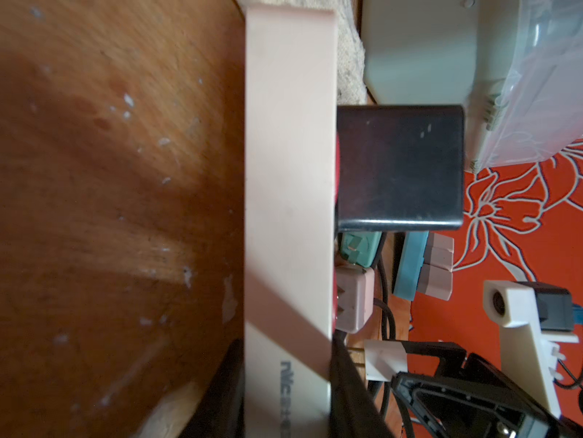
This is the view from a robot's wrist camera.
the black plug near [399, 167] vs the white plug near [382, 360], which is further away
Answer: The white plug.
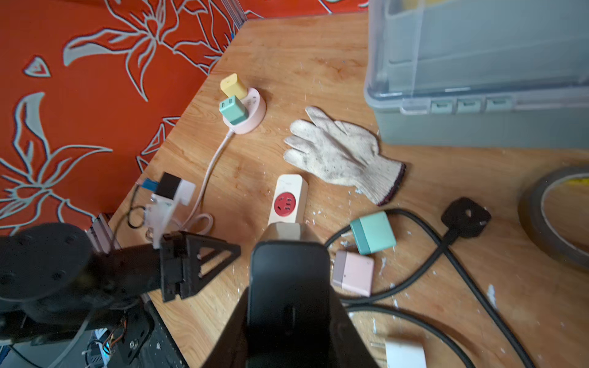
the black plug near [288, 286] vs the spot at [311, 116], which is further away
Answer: The spot at [311, 116].
